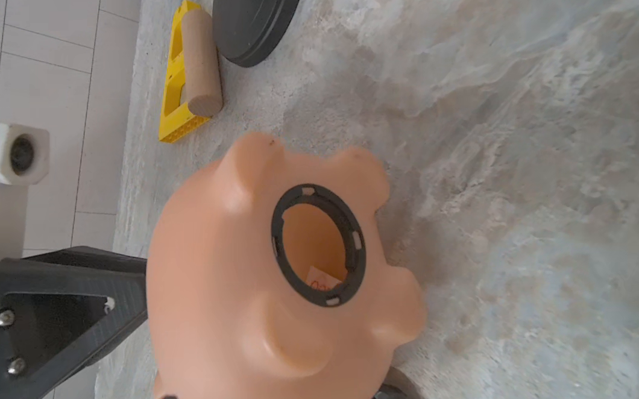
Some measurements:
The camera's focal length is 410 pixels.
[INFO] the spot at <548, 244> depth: 15 centimetres
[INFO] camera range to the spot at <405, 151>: 20 centimetres
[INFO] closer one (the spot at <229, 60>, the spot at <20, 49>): the spot at <229, 60>
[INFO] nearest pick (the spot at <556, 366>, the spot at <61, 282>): the spot at <556, 366>
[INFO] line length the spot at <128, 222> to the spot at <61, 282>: 39 centimetres
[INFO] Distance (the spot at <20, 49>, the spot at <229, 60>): 44 centimetres
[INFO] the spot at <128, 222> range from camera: 54 centimetres
